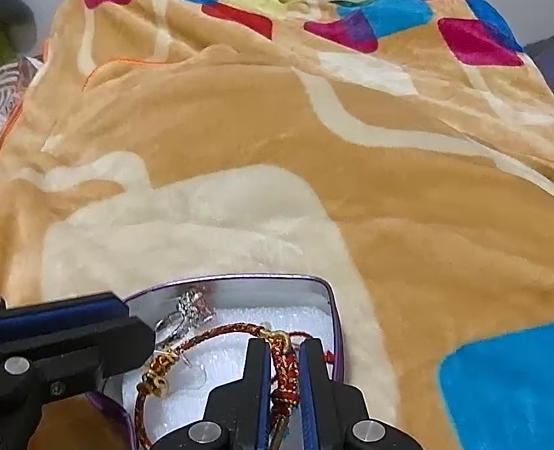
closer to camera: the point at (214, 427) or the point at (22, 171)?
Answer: the point at (214, 427)
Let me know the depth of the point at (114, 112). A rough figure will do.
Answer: 289 millimeters
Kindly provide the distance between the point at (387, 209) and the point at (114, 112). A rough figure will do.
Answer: 213 millimeters
